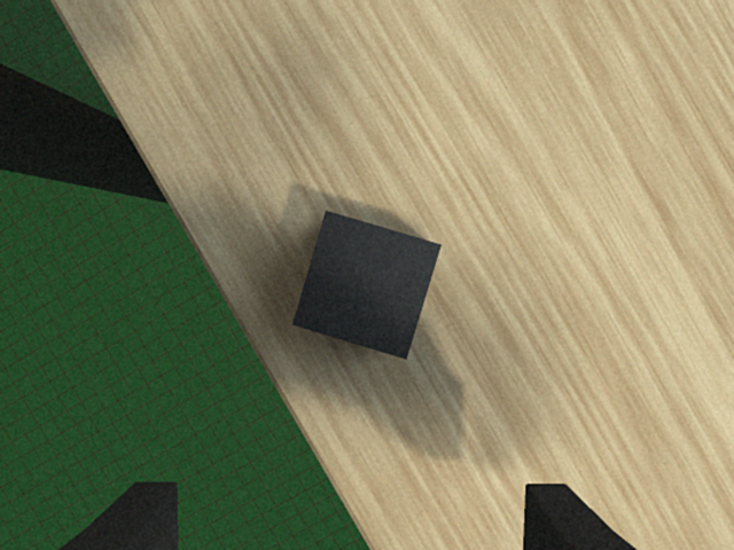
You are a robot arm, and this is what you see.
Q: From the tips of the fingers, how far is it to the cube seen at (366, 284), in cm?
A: About 6.0 cm.
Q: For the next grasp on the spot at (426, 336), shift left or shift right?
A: Right.
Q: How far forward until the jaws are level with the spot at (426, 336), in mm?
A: About 51 mm.
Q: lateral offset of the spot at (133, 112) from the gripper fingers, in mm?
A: 71 mm to the left.
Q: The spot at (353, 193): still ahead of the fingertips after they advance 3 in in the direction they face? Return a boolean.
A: False
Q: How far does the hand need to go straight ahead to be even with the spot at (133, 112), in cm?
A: About 6.0 cm.
